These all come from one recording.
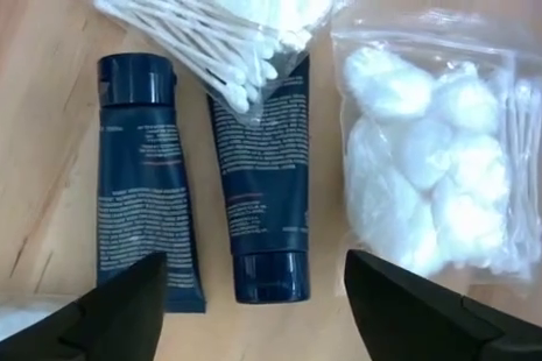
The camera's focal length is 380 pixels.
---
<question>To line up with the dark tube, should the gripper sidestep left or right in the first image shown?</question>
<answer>left</answer>
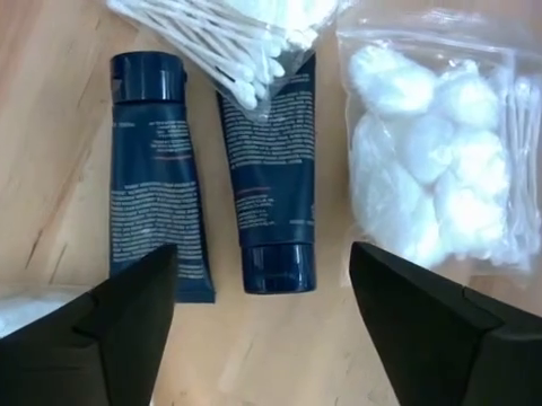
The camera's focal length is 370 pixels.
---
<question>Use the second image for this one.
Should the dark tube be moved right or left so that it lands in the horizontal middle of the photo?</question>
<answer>right</answer>
